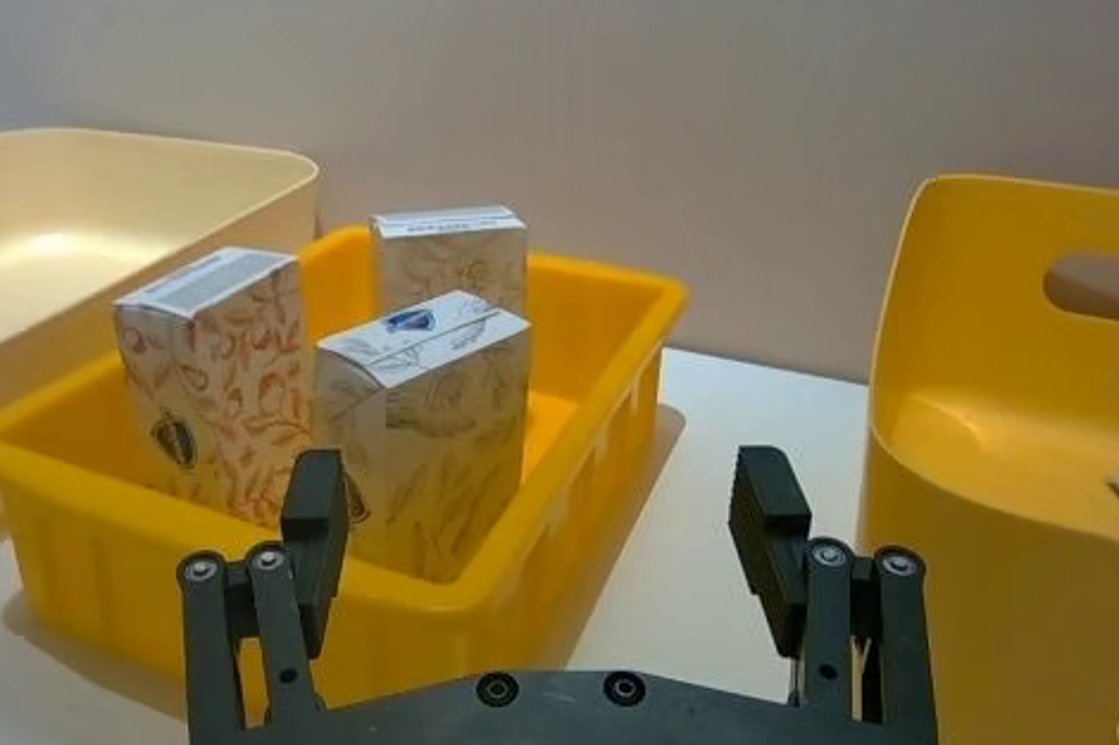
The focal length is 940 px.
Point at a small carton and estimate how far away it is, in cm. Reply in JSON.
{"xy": [420, 393], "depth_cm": 27.0}
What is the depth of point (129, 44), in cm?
60.8
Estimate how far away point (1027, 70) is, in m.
0.413
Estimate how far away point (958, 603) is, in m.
0.202
